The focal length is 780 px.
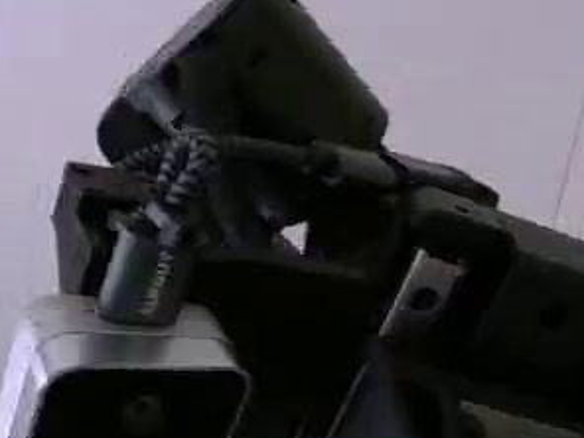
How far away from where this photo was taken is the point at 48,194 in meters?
0.811

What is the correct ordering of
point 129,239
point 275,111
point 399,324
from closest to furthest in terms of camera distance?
point 129,239 → point 399,324 → point 275,111

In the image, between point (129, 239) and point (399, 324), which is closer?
point (129, 239)

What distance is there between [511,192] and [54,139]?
48.2 centimetres

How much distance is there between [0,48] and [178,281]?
71.2 cm

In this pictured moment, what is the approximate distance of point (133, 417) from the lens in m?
0.141

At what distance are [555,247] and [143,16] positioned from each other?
0.686 meters

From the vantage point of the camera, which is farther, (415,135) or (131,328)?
(415,135)

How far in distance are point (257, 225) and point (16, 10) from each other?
2.131 ft

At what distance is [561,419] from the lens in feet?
0.497

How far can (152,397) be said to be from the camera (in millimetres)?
140

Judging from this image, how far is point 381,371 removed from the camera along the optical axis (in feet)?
0.471

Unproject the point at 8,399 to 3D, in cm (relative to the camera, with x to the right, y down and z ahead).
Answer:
(-5.4, 3.5, 14.6)

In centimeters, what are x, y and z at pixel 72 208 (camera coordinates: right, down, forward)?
(-4.5, -0.2, 15.8)

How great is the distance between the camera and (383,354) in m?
0.149

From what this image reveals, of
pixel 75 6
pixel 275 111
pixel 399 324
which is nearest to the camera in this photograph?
pixel 399 324

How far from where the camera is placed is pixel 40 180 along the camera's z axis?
0.808m

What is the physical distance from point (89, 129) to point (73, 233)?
2.198 feet

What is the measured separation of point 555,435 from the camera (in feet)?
0.486

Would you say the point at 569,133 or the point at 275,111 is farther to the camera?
the point at 569,133

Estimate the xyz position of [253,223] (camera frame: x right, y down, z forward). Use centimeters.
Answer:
(-1.1, 0.2, 21.4)

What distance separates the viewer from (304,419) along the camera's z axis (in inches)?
6.86
